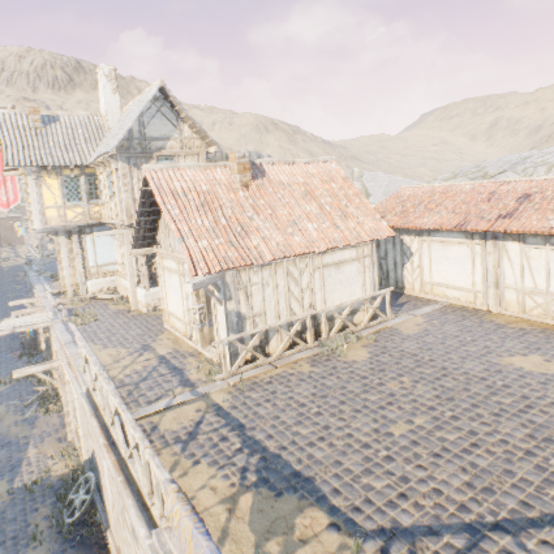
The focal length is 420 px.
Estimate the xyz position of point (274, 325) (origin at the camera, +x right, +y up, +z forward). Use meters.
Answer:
(-0.08, -1.31, 12.18)

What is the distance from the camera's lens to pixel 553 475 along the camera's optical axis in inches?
288

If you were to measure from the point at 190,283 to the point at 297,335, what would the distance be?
4330 millimetres

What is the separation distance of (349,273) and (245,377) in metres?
4.98

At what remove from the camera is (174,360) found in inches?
522

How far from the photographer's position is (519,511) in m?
6.66

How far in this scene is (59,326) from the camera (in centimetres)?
1735

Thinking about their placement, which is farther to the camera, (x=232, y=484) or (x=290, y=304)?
(x=290, y=304)

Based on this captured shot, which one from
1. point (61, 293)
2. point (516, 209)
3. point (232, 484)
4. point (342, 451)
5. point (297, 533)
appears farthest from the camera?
point (61, 293)

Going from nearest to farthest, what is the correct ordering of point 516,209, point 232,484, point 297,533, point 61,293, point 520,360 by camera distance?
point 297,533
point 232,484
point 520,360
point 516,209
point 61,293

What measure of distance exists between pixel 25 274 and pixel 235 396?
32.8m

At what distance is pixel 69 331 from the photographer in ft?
55.3

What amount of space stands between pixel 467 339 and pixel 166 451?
29.9 ft

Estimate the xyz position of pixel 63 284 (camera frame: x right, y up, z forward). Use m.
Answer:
(-12.25, -0.34, 23.95)

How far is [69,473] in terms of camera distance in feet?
44.4

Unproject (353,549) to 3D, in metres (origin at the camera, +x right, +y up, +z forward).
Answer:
(1.04, -3.65, 6.18)

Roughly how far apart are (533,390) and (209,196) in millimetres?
9822

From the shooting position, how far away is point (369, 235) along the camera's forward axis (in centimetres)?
1431

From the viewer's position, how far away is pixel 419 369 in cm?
1131

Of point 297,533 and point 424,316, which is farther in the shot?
point 424,316

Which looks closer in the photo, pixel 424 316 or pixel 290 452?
pixel 290 452

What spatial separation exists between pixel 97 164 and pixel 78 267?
5.85 m

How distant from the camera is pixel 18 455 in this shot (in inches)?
590
